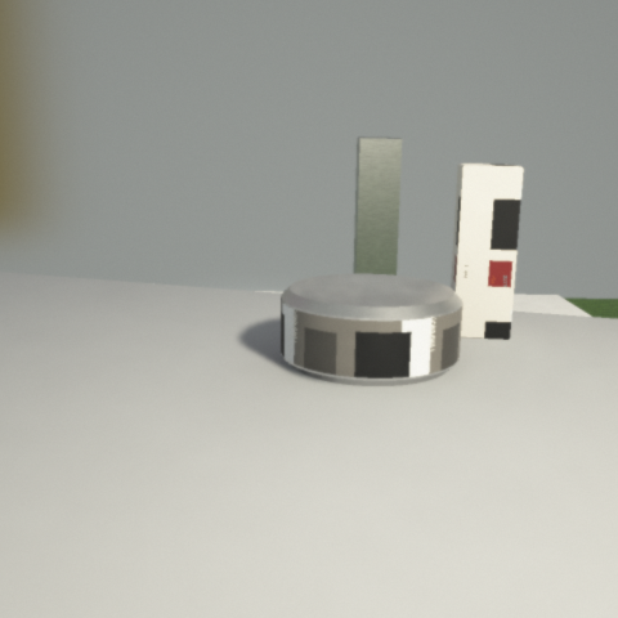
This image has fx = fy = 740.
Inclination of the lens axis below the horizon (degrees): 13
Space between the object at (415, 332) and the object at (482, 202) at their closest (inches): 0.9
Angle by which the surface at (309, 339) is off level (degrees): 90
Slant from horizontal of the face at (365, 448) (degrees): 0
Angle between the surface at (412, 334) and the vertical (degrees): 0
